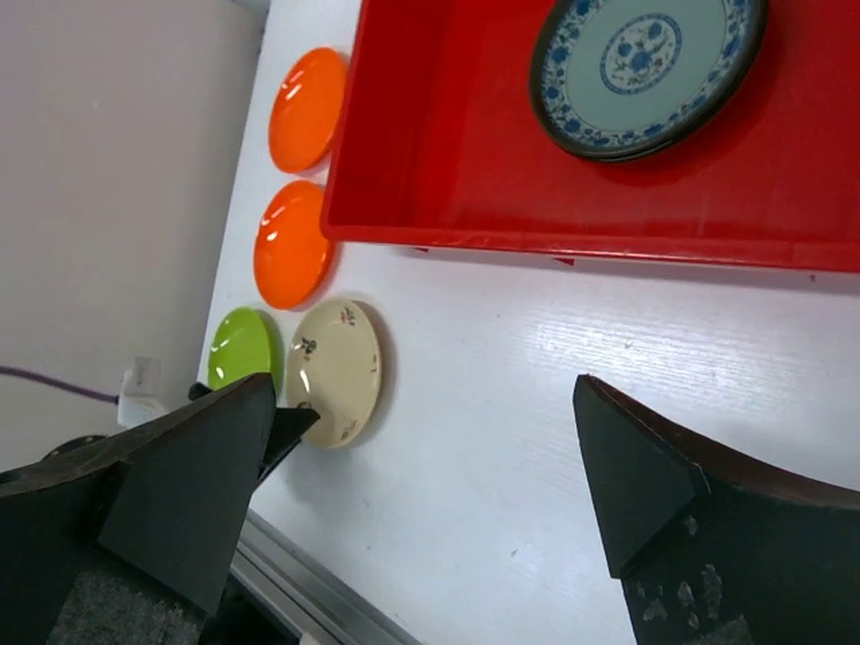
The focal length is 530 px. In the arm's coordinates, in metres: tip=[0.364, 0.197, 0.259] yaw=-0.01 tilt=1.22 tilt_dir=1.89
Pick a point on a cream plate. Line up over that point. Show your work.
Cream plate: pixel (332, 356)
Spot straight below the gripper: (691, 414)
Gap right in the picture ≈ -0.347 m
Gap up in the picture ≈ 0.068 m
Picture right, in the arm's axes = (cos(yaw), sin(yaw)) = (cos(-0.01), sin(-0.01)) = (1.000, -0.010)
Picture up, in the arm's axes = (-sin(yaw), cos(yaw)) = (0.010, 1.000)
Move = gap right × picture right + gap up × picture up = -0.347 × (1.000, -0.010) + 0.068 × (0.010, 1.000) = (-0.346, 0.071) m
New position = tip + move = (0.364, 0.197) + (-0.346, 0.071) = (0.018, 0.268) m
Distance to move = √((-0.346)² + 0.071²) = 0.353 m
Lined up before moving (within 0.02 m)? 0.353 ≥ 0.02, so no
